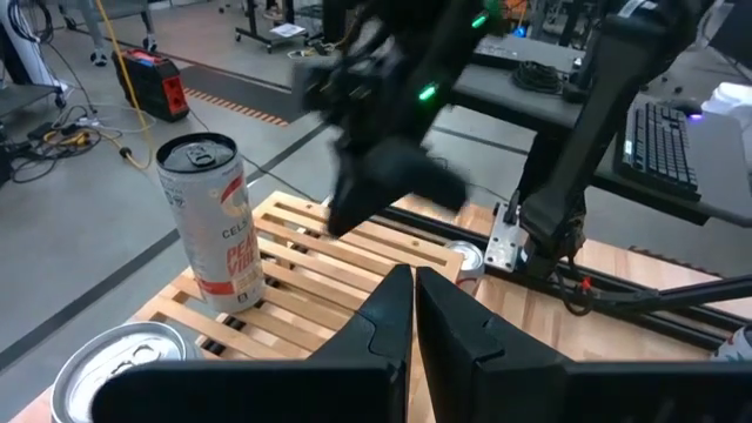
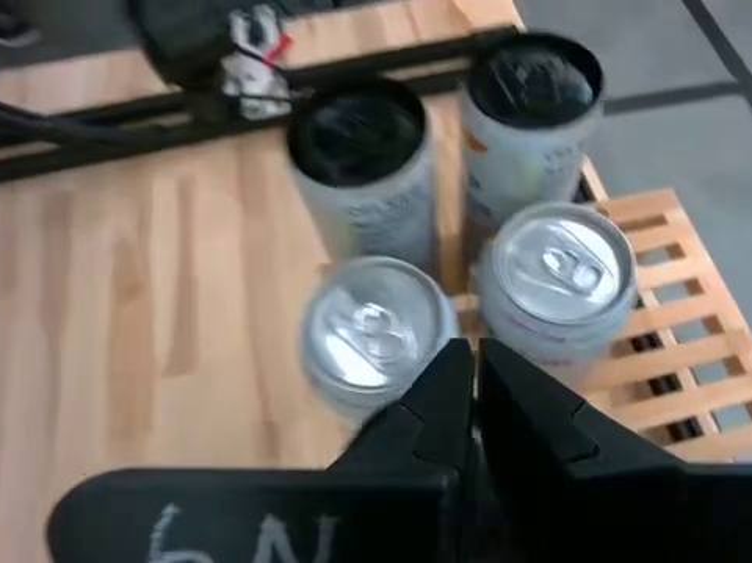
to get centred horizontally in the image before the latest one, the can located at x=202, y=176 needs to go right.
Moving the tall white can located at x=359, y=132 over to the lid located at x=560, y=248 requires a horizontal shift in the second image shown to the right.
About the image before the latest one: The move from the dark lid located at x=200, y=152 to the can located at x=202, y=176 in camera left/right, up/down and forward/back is 0.7 cm right, 1.9 cm down and 1.2 cm back.
